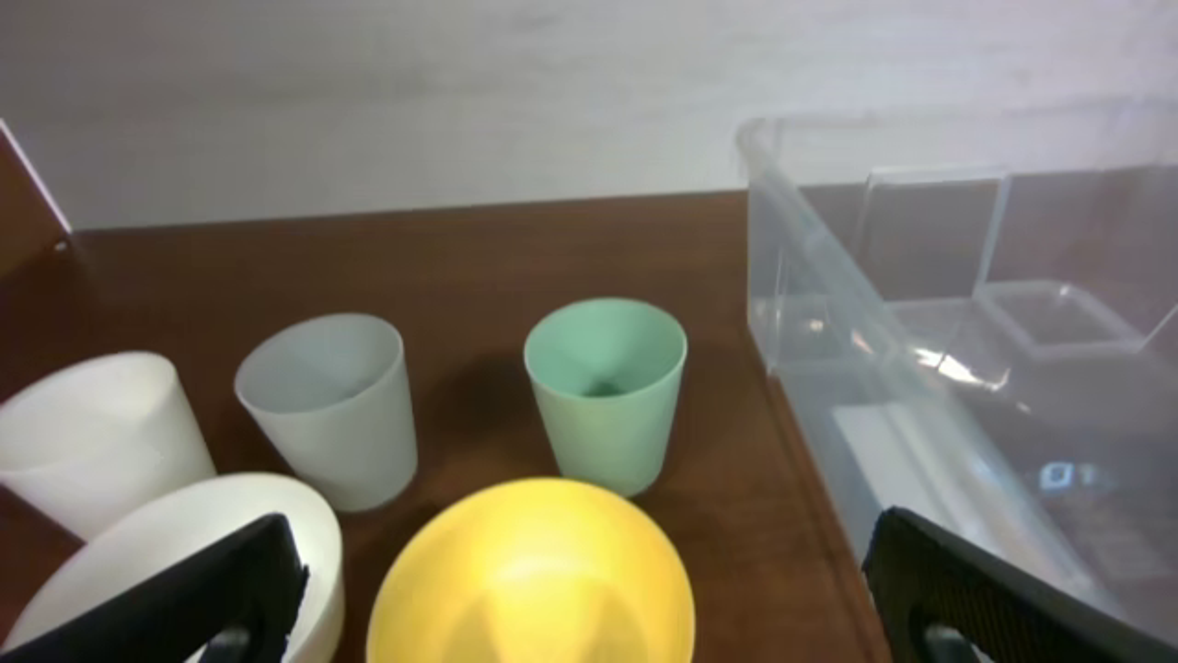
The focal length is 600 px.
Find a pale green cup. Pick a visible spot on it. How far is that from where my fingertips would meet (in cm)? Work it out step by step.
Where the fingertips would meet: pixel (584, 544), depth ≈ 9.5 cm
Pale green cup: pixel (608, 343), depth ≈ 32.8 cm
Ahead = object depth − fingertip depth = 32.8 − 9.5 = 23.3 cm
Right of the fingertips ≈ 1.1 cm
Down from the fingertips ≈ -2.8 cm
Distance = √(ahead² + right² + down²) = √(23.3² + 1.1² + (-2.8)²) = 23.5 cm
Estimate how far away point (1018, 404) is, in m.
0.352
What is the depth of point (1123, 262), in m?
0.392
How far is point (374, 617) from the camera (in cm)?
21.8
